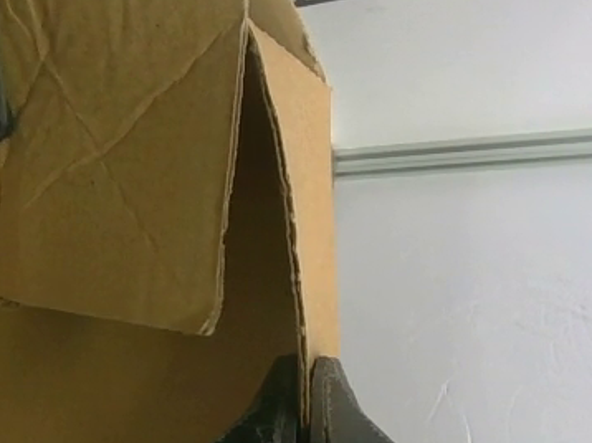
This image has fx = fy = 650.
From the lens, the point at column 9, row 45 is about 11.0 cm away.
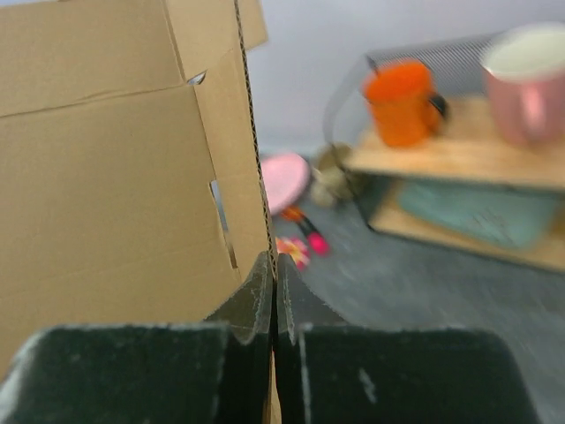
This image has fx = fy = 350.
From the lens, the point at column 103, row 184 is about 21.7 cm away.
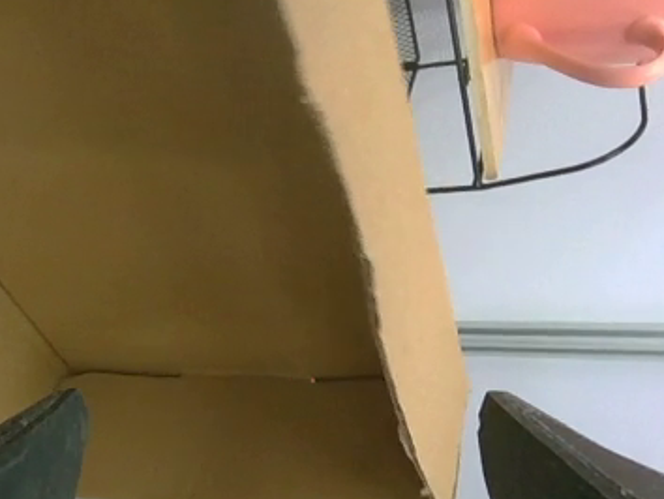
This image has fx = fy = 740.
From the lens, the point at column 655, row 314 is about 78.4 cm away.
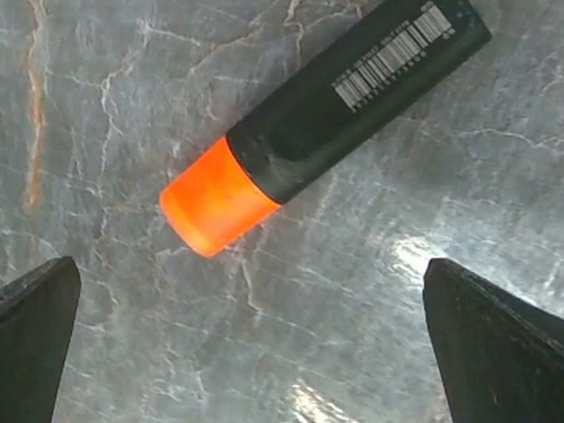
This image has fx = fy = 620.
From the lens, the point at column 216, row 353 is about 22.3 cm away.
